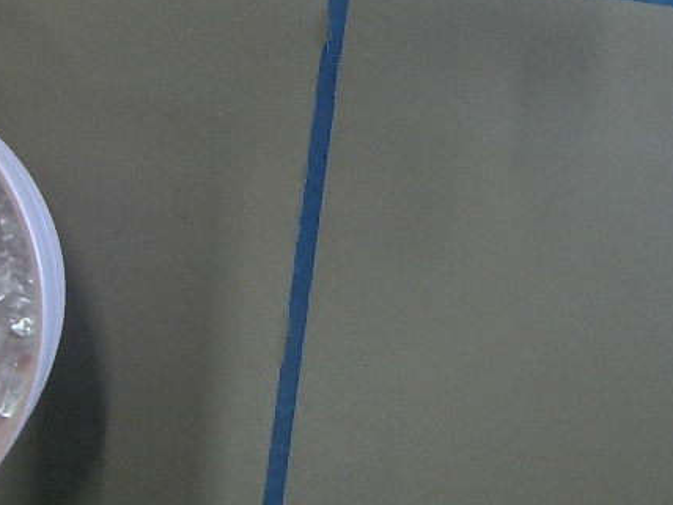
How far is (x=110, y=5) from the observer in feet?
1.15

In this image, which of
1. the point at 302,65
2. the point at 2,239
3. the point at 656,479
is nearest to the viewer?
the point at 2,239

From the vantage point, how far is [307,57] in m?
0.35

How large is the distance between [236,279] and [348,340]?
0.06m

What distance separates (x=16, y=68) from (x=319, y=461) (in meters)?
0.25

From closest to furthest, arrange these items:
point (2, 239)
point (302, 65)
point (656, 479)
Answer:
point (2, 239) → point (302, 65) → point (656, 479)

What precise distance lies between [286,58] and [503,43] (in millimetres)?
107

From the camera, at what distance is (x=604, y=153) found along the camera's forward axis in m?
0.36

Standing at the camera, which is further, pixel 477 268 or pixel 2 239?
pixel 477 268

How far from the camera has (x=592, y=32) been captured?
1.144 ft

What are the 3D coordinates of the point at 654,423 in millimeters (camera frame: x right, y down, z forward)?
(163, 87, 373)

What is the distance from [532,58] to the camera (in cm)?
35.1

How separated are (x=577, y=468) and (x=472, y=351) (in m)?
0.08

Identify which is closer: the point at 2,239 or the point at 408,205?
the point at 2,239

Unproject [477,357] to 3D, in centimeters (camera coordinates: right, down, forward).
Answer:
(7.1, 5.3, 37.0)

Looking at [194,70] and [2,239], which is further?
[194,70]

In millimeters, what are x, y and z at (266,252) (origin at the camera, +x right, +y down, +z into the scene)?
(-35, 0, 365)

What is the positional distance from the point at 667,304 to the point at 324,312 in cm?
17.3

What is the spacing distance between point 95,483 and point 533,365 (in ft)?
0.75

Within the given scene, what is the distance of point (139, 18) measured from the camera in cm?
35.1

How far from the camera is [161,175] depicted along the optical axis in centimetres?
36.1

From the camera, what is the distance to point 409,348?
0.37 metres

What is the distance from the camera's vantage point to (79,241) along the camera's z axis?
14.37 inches
